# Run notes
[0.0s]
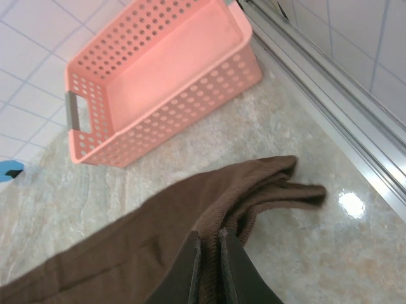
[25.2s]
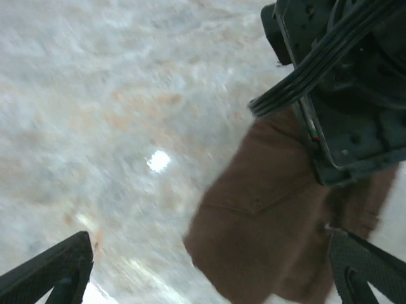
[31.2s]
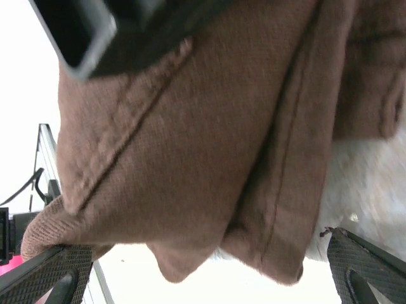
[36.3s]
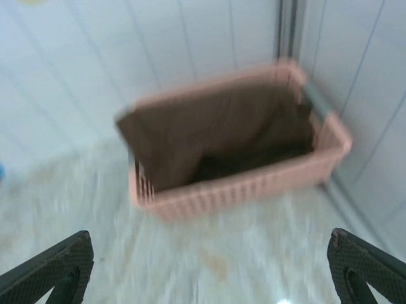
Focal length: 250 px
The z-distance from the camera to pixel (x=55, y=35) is 13.6 inches.
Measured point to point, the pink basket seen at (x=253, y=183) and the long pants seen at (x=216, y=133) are 3.3 inches apart.
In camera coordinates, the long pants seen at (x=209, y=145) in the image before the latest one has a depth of 3.1 inches.
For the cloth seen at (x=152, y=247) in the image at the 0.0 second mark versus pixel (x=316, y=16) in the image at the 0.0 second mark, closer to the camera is pixel (x=316, y=16) in the image at the 0.0 second mark.
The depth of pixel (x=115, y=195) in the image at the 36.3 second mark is 16.9 inches.
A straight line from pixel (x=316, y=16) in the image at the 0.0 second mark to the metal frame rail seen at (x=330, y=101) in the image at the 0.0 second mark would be 3.7 inches long.
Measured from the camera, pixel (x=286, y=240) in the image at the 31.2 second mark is 3.6 inches away.
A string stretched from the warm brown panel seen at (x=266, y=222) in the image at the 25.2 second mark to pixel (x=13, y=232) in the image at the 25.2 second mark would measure 10.6 inches.
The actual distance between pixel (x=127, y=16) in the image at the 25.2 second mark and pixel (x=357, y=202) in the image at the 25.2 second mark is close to 14.9 inches.
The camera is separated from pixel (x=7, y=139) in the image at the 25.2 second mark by 11.9 inches.
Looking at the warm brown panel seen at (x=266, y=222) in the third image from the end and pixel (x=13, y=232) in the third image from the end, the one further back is pixel (x=13, y=232) in the third image from the end.
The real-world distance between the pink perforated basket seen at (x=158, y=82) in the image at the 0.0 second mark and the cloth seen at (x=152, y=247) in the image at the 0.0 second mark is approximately 10.3 inches.
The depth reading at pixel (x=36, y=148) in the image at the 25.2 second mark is 11.7 inches.
